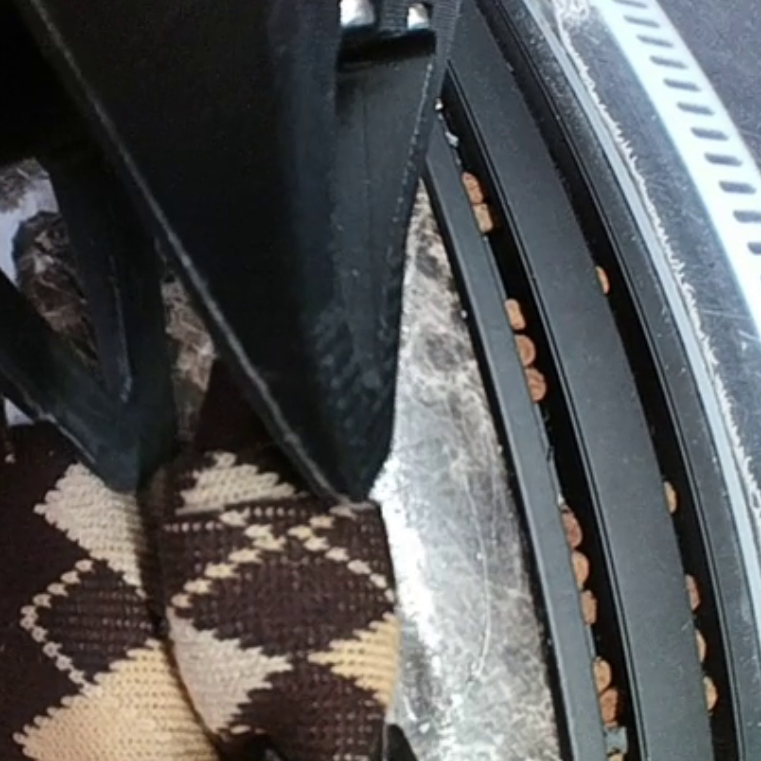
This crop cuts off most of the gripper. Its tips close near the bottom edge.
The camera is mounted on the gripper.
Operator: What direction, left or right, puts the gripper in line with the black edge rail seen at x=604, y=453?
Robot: Right
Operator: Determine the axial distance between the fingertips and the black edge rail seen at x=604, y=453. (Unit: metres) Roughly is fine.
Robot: Approximately 0.06m
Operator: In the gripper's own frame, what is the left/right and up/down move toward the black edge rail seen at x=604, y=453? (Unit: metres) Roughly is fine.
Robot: Right 0.06m, then up 0.02m
